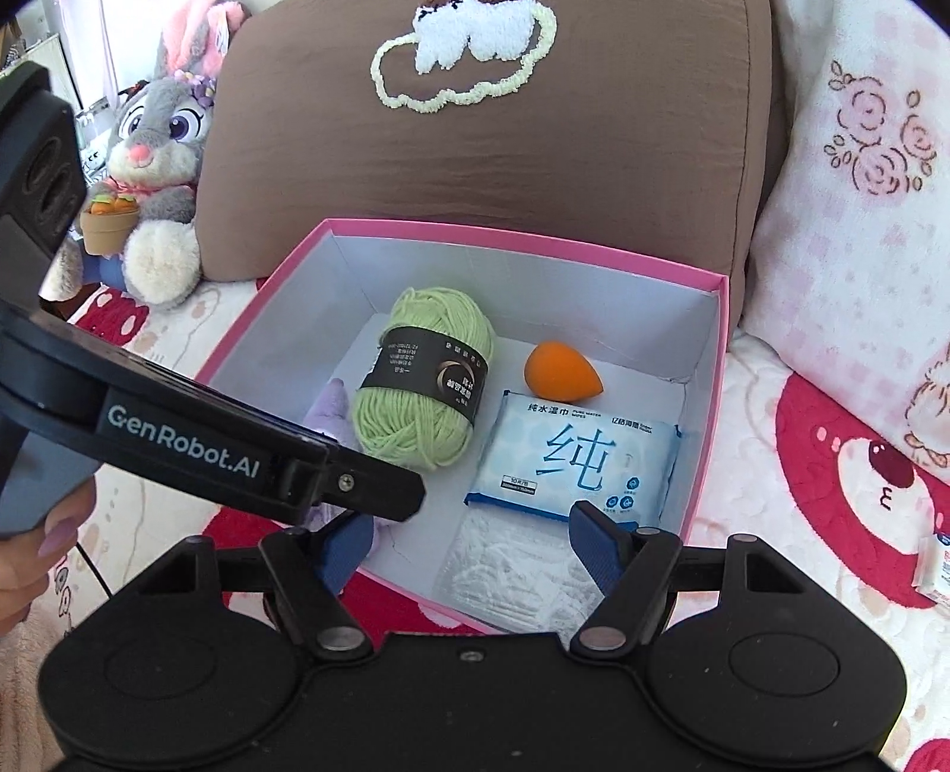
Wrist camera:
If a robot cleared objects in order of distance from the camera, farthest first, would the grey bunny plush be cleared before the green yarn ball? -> yes
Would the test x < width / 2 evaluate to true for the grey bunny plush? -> yes
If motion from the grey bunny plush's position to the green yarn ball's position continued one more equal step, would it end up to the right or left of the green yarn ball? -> right
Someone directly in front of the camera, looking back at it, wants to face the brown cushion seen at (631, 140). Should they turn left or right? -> left
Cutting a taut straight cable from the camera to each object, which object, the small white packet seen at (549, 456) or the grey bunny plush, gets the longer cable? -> the grey bunny plush
